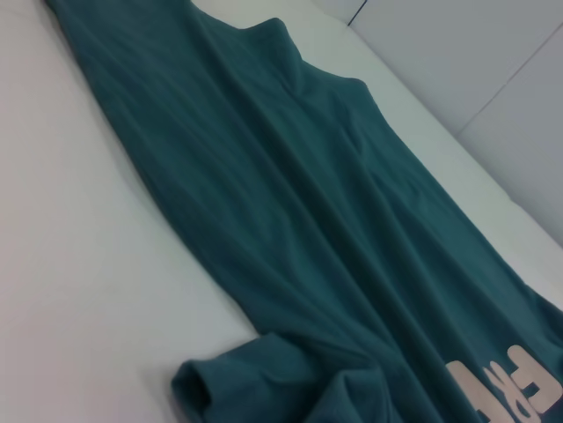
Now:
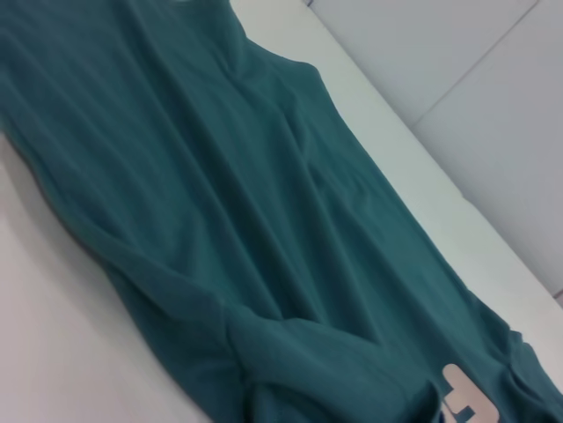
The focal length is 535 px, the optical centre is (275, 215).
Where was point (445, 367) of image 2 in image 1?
[510, 347]
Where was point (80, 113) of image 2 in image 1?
[184, 130]
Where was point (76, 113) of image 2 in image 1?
[181, 130]
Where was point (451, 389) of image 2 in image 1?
[516, 367]
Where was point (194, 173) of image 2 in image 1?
[276, 178]
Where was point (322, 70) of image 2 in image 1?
[368, 85]
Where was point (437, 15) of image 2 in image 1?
[476, 26]
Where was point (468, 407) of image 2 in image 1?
[533, 383]
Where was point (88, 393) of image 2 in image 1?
[227, 348]
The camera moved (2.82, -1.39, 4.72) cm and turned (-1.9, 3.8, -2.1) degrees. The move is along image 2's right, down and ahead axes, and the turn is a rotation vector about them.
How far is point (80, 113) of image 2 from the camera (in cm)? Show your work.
Same point in image 1: (184, 130)
Lens distortion: small
With the camera's turn undone = (184, 130) rotated by (1.9, -3.8, 2.1) degrees = (150, 106)
Shift in x = 150 - 80 = 70 px
Pixels from centre = 150 - 275 = -125 px
Depth = (focal length · move right - pixels from centre · move ahead) / shift = (535 · 2.82 - (-125) · 4.72) / 70 = (1508.7 - (-590)) / 70 = 2098.7 / 70 = 30.0 cm
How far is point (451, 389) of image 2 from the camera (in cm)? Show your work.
Same point in image 1: (516, 367)
Lens distortion: small
With the camera's turn undone = (516, 367) rotated by (1.9, -3.8, 2.1) degrees = (467, 352)
Shift in y = 352 - 389 = -37 px
Pixels from centre = 352 - 215 = 137 px
Depth = (focal length · move down - pixels from centre · move ahead) / shift = (535 · (-1.39) - 137 · 4.72) / (-37) = (-743.65 - 646.64) / (-37) = -1390.29 / (-37) = 37.6 cm
